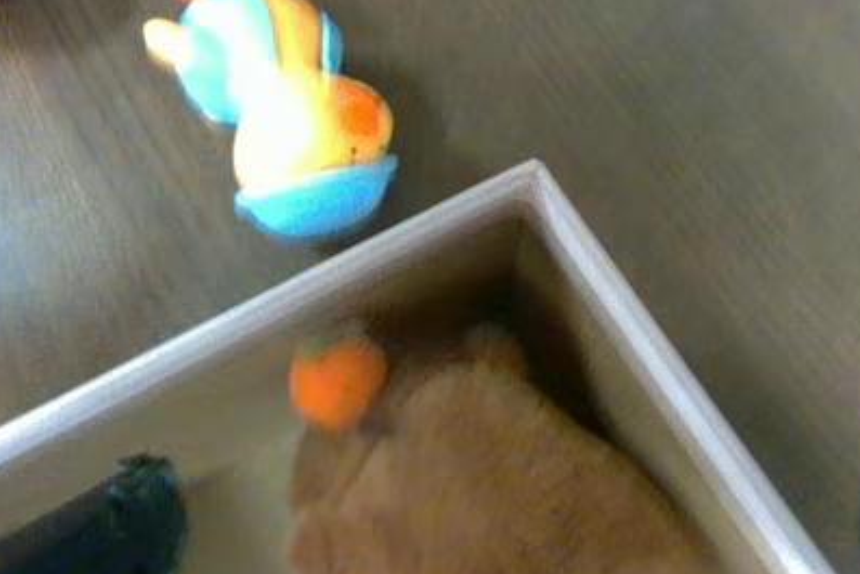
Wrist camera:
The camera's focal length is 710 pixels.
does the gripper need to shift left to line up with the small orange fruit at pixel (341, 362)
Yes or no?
Yes
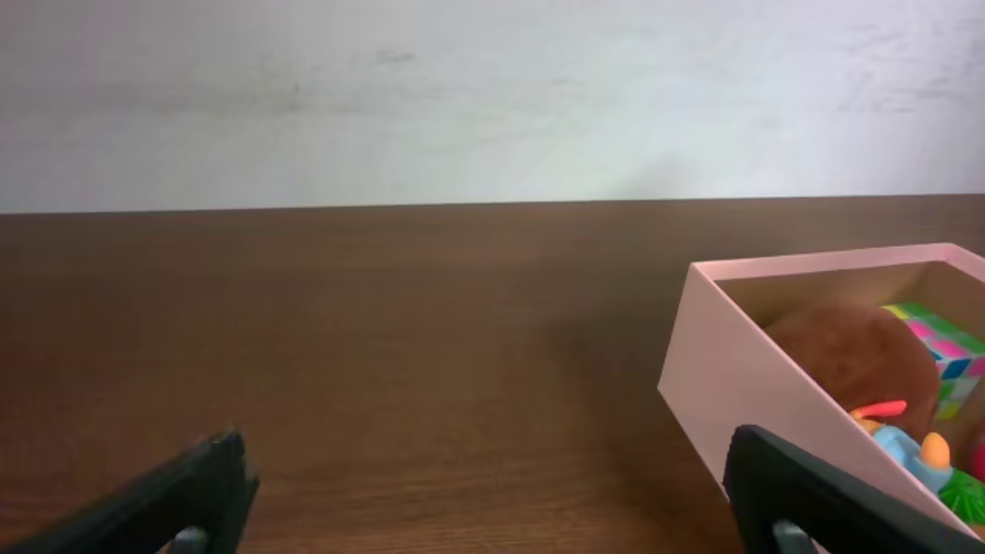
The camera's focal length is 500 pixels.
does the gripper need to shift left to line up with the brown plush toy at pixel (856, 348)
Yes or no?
No
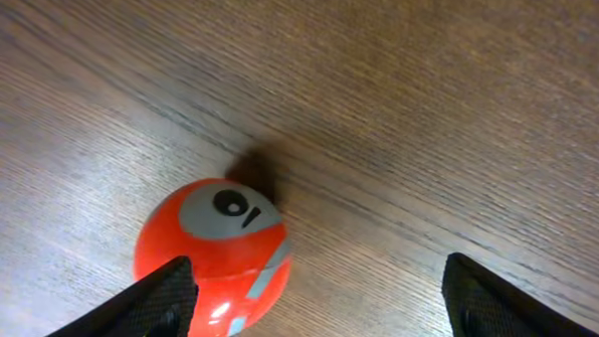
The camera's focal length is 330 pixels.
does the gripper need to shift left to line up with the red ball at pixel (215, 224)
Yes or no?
Yes
